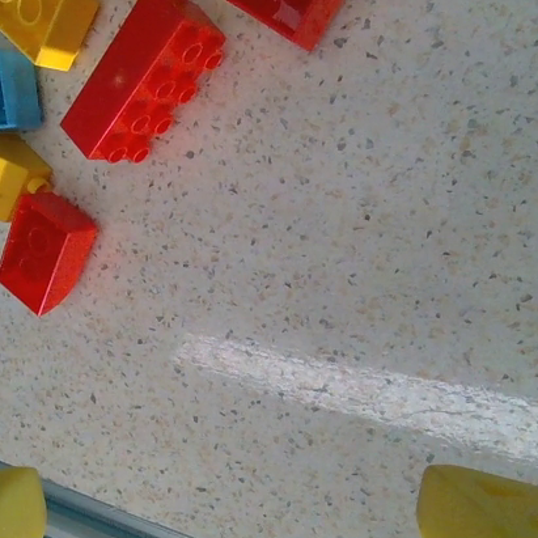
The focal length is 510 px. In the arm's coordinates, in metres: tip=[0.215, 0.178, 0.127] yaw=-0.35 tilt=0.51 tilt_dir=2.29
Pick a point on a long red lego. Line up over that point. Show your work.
Long red lego: at (144, 71)
Spot straight below the gripper: (365, 329)
Error right in the picture ≈ -0.073 m
Error up in the picture ≈ 0.094 m
Picture right, in the arm's axes = (cos(yaw), sin(yaw)) = (cos(-0.35), sin(-0.35)) = (0.939, -0.343)
Picture up, in the arm's axes = (-sin(yaw), cos(yaw)) = (0.343, 0.939)
Move = error right × picture right + error up × picture up = -0.073 × (0.939, -0.343) + 0.094 × (0.343, 0.939) = (-0.036, 0.113) m
Goal = tip + move = (0.215, 0.178) + (-0.036, 0.113) = (0.179, 0.291) m
Length of the move = √((-0.036)² + 0.113²) = 0.119 m
Lined up to begin with (within 0.02 m)? 0.119 ≥ 0.02, so no
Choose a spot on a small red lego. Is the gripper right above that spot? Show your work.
Small red lego: at (45, 250)
Spot straight below the gripper: (365, 329)
Error right in the picture ≈ -0.139 m
Error up in the picture ≈ 0.027 m
Picture right, in the arm's axes = (cos(yaw), sin(yaw)) = (cos(-0.35), sin(-0.35)) = (0.939, -0.343)
Picture up, in the arm's axes = (-sin(yaw), cos(yaw)) = (0.343, 0.939)
Move = error right × picture right + error up × picture up = -0.139 × (0.939, -0.343) + 0.027 × (0.343, 0.939) = (-0.121, 0.073) m
Goal = tip + move = (0.215, 0.178) + (-0.121, 0.073) = (0.094, 0.251) m
Length of the move = √((-0.121)² + 0.073²) = 0.141 m
Lined up (within 0.02 m)? 0.141 ≥ 0.02, so no
